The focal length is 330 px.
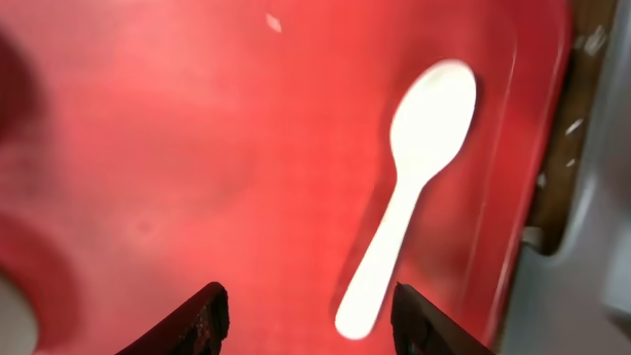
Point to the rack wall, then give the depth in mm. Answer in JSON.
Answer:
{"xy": [610, 197], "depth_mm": 124}

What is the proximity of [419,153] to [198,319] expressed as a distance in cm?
12.3

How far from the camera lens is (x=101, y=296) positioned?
22.8 cm

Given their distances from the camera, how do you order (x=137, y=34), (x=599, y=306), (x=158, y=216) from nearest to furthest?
1. (x=599, y=306)
2. (x=137, y=34)
3. (x=158, y=216)

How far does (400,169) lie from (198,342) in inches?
4.68

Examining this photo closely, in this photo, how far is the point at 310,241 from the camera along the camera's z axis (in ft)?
0.630

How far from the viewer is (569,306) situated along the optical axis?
0.146m

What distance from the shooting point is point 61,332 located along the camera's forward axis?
0.803ft

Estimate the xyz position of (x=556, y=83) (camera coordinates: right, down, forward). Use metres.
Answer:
(0.101, -0.039, 0.140)

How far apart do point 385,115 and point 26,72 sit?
0.201 metres

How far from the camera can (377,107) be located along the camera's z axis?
0.164 meters

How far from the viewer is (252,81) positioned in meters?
0.168

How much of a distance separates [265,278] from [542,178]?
157mm

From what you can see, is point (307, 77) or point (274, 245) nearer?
point (307, 77)

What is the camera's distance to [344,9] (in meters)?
0.153

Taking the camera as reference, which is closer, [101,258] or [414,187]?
[414,187]

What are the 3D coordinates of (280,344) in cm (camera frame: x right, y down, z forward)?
(-2.3, 11.0, 21.9)

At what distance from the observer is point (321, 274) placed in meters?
0.198
